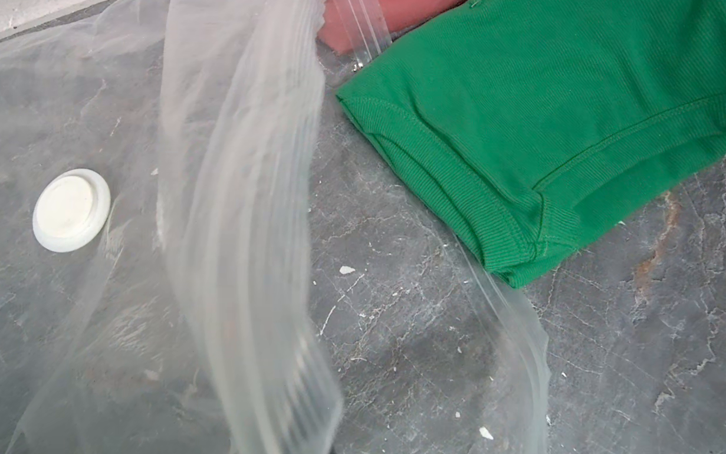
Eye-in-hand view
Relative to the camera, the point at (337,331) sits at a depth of 237 millimeters.
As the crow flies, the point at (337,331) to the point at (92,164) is 209 millimeters.
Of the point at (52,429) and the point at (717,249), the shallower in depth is the point at (52,429).
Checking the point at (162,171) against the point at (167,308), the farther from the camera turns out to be the point at (162,171).
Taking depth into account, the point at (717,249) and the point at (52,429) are 401 millimeters apart.
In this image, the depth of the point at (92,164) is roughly 259 millimeters.
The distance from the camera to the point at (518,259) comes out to 246 millimeters.
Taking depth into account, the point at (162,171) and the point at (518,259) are 237 millimeters apart.
